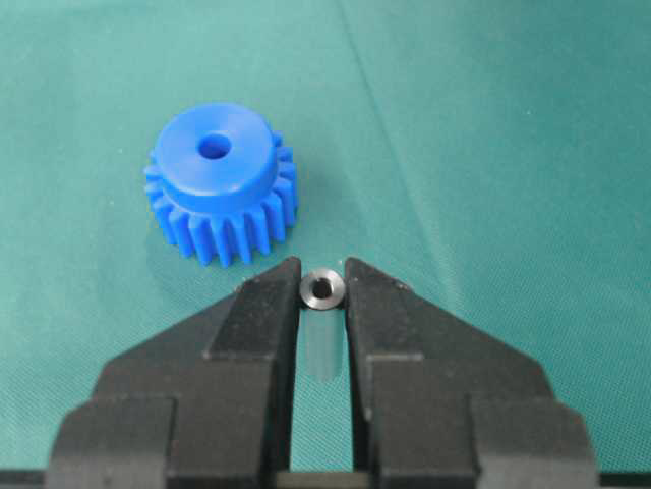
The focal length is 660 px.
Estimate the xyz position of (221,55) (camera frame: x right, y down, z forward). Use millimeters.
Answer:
(-55, -108, 361)

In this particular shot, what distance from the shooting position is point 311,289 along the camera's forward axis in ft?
0.48

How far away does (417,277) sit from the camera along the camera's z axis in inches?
11.37

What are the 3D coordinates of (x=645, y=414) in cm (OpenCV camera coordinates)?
(12.6, 6.2, 25.6)

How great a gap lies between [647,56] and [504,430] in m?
0.34

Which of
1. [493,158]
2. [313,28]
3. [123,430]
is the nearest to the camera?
[123,430]

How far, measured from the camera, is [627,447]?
24.9 cm

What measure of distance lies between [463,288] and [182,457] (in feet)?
0.73

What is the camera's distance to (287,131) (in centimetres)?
33.3

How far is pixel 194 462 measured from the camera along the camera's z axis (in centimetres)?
7.8

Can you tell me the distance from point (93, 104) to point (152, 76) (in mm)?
34

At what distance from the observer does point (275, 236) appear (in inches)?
11.62

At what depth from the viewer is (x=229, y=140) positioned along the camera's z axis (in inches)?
10.81

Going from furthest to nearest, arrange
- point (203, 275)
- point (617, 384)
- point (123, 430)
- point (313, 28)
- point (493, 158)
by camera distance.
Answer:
point (313, 28) > point (493, 158) > point (203, 275) > point (617, 384) > point (123, 430)

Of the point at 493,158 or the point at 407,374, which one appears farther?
the point at 493,158

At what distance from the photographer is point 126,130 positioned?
33.4cm

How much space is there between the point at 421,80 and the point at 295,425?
0.636 ft

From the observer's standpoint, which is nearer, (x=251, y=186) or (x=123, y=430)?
(x=123, y=430)

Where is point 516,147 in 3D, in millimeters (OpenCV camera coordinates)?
(96, -53, 325)

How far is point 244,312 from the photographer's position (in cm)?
11.3

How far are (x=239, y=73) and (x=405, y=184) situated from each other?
0.11m

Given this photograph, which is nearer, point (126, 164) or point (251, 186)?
point (251, 186)

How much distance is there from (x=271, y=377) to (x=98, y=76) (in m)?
0.30
